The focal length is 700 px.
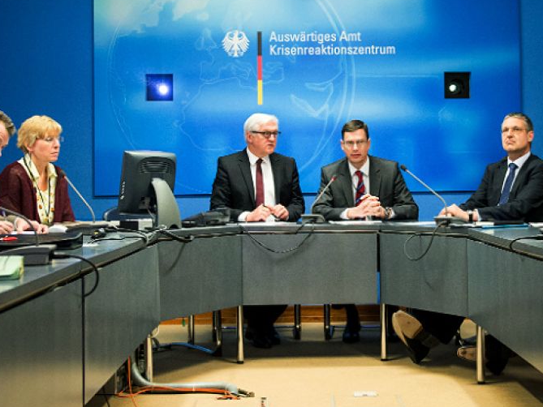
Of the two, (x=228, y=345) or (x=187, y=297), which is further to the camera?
(x=228, y=345)

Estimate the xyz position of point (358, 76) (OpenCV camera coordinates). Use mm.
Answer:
(641, -938, 5118)

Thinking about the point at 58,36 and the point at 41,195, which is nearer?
the point at 41,195

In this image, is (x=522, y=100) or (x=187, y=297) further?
(x=522, y=100)

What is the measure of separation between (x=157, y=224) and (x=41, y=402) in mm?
1861

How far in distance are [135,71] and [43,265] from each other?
3505 mm

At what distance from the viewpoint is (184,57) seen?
5123mm

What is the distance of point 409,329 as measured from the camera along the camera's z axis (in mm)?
3687

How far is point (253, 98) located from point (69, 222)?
1830mm

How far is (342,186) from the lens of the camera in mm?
4492

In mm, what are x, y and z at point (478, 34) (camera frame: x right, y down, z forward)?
(1532, -1253, 5079)

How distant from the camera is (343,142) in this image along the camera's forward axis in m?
4.47

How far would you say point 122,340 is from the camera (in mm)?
2559

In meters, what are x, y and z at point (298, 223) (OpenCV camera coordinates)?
(0.15, 0.11, 3.99)

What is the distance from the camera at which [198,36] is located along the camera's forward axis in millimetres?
5112

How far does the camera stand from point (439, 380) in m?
3.39

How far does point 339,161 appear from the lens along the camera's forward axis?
4589mm

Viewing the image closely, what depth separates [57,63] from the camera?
5.15 metres

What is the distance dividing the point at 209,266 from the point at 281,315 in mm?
1598

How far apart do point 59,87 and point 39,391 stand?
3.87 meters

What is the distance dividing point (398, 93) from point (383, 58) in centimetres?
28
